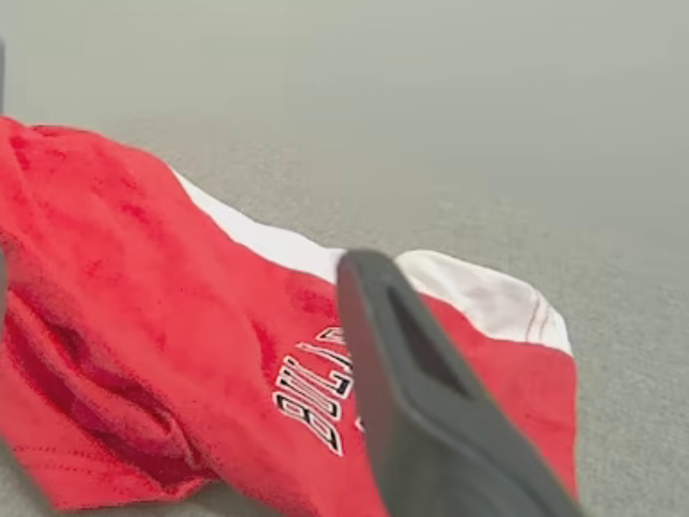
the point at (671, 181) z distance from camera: 0.796 meters
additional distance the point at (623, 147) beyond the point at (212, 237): 0.420 meters
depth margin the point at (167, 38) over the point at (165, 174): 0.489 meters
